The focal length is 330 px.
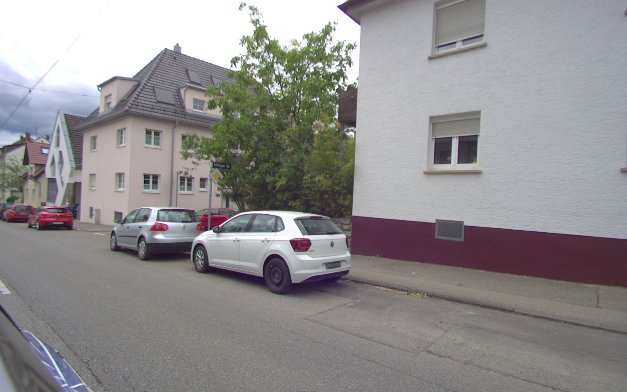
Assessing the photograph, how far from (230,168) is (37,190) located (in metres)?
41.1

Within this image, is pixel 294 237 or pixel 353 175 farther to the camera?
pixel 353 175

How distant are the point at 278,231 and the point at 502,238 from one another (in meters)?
5.04

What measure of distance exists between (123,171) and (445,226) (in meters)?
20.6

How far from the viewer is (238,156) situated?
12.4m

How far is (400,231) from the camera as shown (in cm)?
882

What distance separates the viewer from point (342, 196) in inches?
405

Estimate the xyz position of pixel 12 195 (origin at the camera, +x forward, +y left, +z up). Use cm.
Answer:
(5499, 5004, -6)

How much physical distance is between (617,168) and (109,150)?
26.3 meters

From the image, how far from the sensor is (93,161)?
83.2 ft

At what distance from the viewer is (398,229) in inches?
350

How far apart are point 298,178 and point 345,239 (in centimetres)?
532

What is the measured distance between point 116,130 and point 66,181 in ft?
44.1

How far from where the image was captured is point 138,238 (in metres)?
8.97

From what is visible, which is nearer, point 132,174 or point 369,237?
point 369,237

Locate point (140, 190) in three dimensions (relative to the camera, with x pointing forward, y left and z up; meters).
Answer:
(21.28, 11.00, 0.29)

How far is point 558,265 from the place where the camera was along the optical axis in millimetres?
6552

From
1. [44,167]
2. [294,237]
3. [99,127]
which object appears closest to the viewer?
[294,237]

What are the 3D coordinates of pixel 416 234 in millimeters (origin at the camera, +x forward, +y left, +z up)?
(8513, -2828, -997)

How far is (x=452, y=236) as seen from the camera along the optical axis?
315 inches

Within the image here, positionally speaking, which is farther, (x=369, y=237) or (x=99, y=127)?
(x=99, y=127)

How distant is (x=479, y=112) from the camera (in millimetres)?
7789

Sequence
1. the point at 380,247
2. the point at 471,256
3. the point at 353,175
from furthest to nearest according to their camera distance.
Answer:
the point at 353,175
the point at 380,247
the point at 471,256
